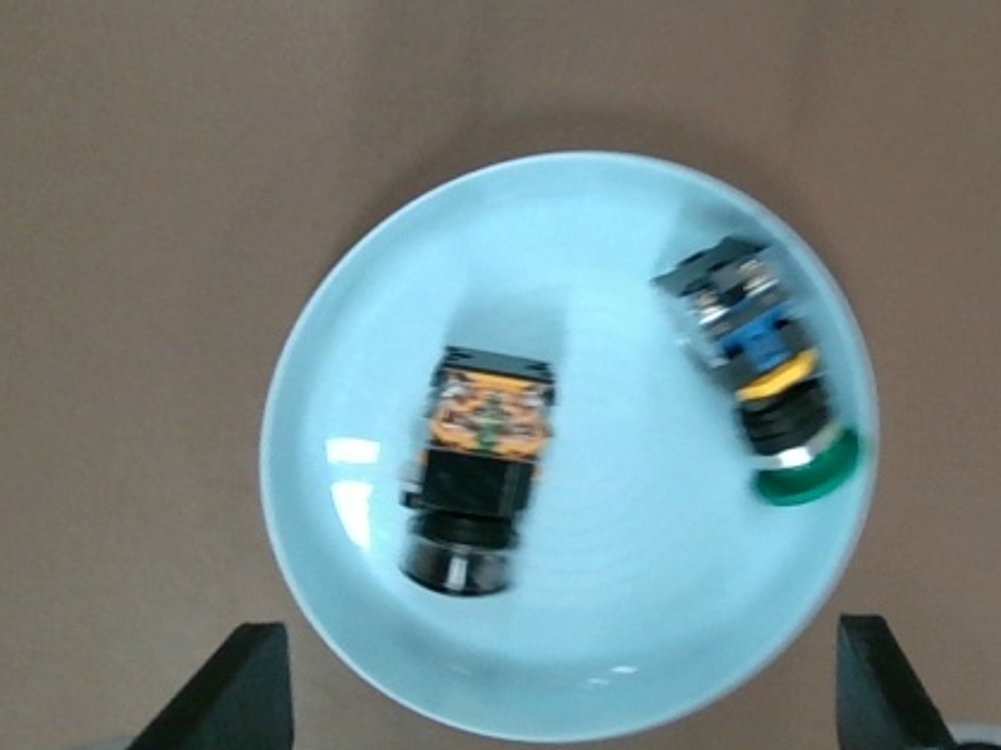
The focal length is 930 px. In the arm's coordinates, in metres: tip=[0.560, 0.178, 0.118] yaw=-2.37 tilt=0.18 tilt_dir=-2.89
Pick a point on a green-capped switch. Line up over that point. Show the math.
Green-capped switch: at (768, 376)
Where the gripper would land: (533, 442)
Gap right in the picture ≈ 0.066 m
Gap up in the picture ≈ 0.018 m
Picture right, in the arm's axes = (cos(yaw), sin(yaw)) = (cos(-2.37), sin(-2.37)) = (-0.717, -0.697)
Picture up, in the arm's axes = (-sin(yaw), cos(yaw)) = (0.697, -0.717)
Move = gap right · picture right + gap up · picture up = 0.066 · (-0.717, -0.697) + 0.018 · (0.697, -0.717) = (-0.035, -0.059) m
New position = tip + move = (0.560, 0.178) + (-0.035, -0.059) = (0.525, 0.119) m
Length of the move = √((-0.035)² + (-0.059)²) = 0.069 m
Lined up before moving (within 0.02 m)? 0.069 ≥ 0.02, so no
